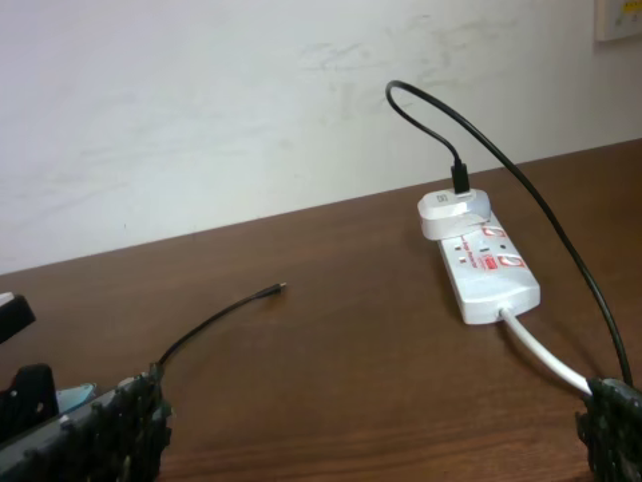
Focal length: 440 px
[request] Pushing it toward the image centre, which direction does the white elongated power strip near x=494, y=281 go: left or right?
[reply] Left.
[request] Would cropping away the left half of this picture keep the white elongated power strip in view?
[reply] Yes.
